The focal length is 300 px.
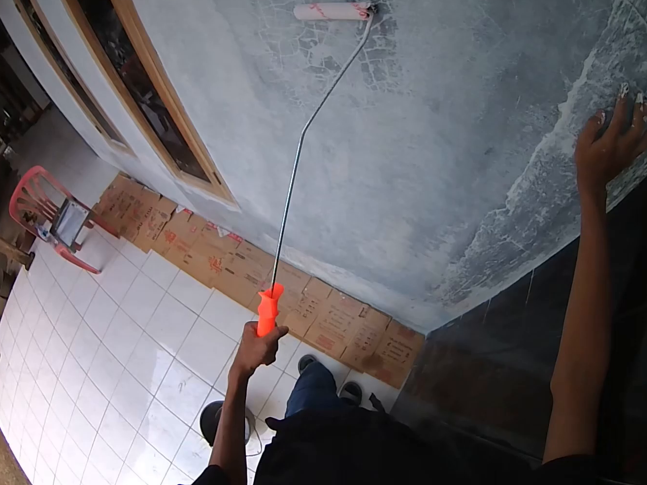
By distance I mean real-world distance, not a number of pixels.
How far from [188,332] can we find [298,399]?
1.175 m

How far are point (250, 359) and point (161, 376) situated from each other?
1.452 metres

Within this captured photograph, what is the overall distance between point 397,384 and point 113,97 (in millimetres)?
1920

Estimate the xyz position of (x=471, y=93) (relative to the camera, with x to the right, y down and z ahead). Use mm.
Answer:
(205, -212, 343)

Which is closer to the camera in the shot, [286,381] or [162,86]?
[162,86]

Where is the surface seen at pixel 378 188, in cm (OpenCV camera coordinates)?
(12.5, -12.6, 67.4)

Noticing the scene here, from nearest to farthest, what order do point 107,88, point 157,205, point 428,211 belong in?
point 428,211
point 107,88
point 157,205

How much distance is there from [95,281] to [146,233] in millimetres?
580

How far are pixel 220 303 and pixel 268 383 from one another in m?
0.536

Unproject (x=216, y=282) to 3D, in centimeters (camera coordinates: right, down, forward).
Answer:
(-64.3, 23.3, 170.6)

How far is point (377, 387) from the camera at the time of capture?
1381 millimetres

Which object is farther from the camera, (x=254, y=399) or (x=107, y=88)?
(x=254, y=399)

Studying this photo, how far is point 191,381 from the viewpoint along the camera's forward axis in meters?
1.480

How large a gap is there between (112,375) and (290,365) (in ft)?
4.086

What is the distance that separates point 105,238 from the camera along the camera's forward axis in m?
1.903

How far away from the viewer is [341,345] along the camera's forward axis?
149.3 cm

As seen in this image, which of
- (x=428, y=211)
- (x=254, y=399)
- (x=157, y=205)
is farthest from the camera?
(x=157, y=205)

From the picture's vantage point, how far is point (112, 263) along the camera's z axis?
1.770 metres

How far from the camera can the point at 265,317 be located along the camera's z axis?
475 millimetres

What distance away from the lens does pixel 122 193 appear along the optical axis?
2.041 m

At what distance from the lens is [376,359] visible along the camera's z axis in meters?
1.461

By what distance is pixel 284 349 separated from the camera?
1508 millimetres

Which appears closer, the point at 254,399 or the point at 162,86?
the point at 162,86
